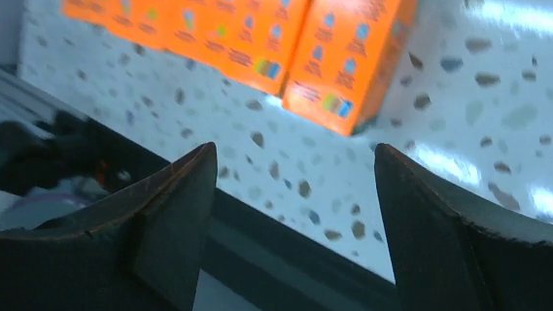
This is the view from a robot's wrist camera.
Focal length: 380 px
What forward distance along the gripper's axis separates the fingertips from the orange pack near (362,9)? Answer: 18.8 cm
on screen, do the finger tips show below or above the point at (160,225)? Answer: above
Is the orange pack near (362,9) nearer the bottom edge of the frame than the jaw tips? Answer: no
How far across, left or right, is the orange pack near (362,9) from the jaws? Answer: 5.5 cm to the right
